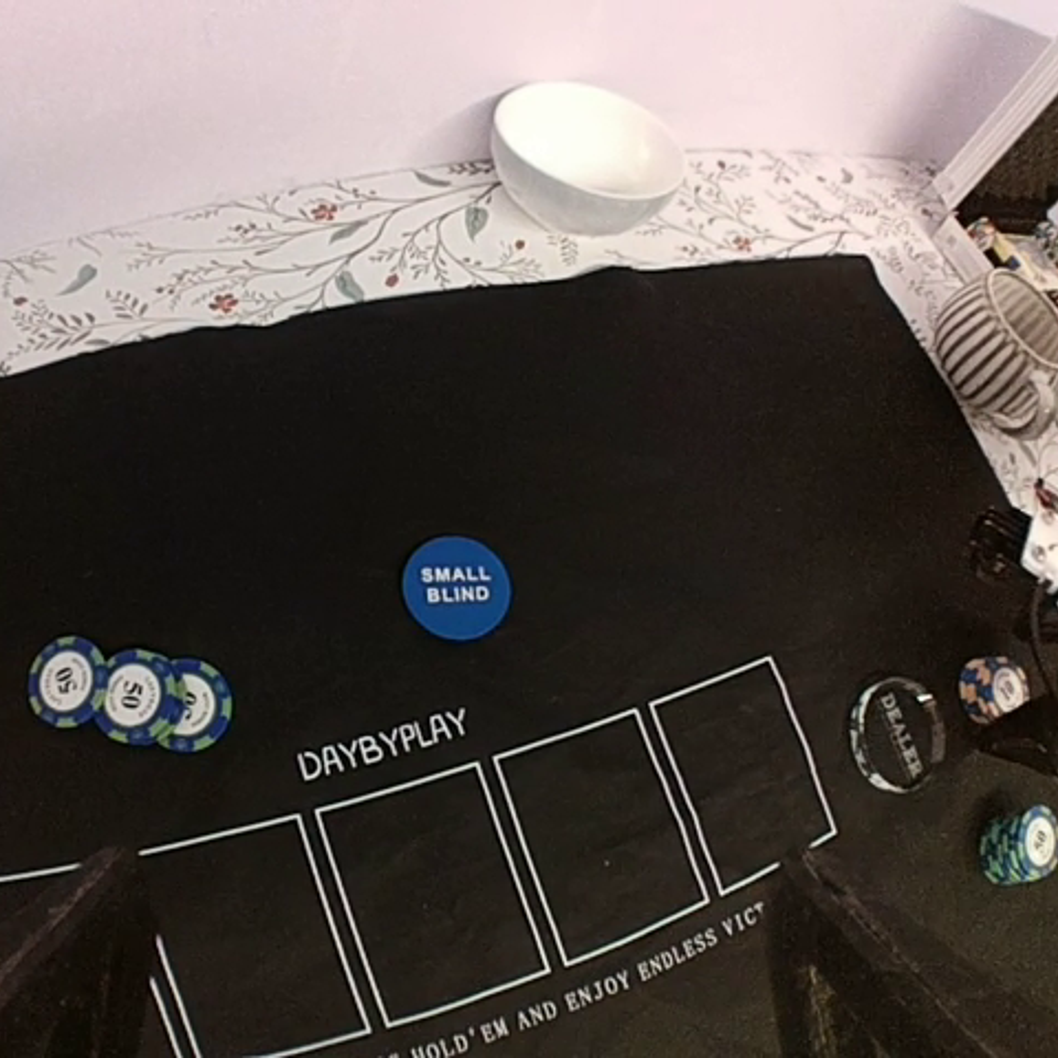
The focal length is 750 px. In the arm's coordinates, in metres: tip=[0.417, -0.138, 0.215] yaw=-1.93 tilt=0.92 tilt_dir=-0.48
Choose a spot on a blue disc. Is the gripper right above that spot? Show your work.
Blue disc: at (457, 591)
Where the gripper would land: (380, 877)
Gap right in the image ≈ 0.030 m
Gap up in the image ≈ 0.124 m
Image right, in the arm's axes = (cos(yaw), sin(yaw)) = (cos(-1.93), sin(-1.93)) = (-0.352, -0.936)
Image up, in the arm's axes = (-sin(yaw), cos(yaw)) = (0.936, -0.352)
Move = gap right × image right + gap up × image up = 0.030 × (-0.352, -0.936) + 0.124 × (0.936, -0.352) = (0.106, -0.072) m
Target = tip + move = (0.417, -0.138) + (0.106, -0.072) = (0.523, -0.210) m
Length of the move = √(0.106² + (-0.072)²) = 0.128 m
Lined up (within 0.02 m)? 0.128 ≥ 0.02, so no
